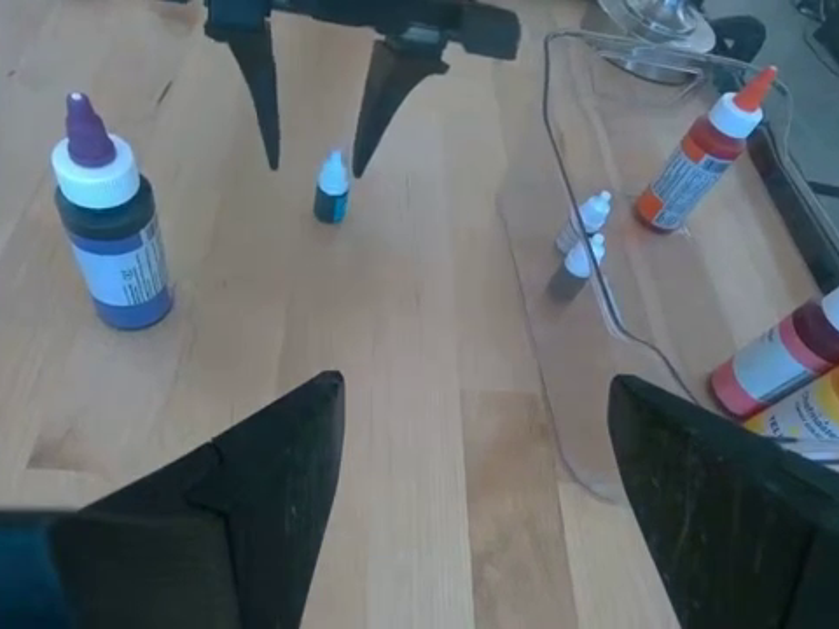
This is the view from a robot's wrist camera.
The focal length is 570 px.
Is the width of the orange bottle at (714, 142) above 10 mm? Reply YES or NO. YES
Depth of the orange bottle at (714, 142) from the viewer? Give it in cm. 33.3 cm
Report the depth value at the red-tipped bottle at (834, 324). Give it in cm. 26.4 cm
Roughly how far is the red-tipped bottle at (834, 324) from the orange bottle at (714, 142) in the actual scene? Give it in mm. 129 mm
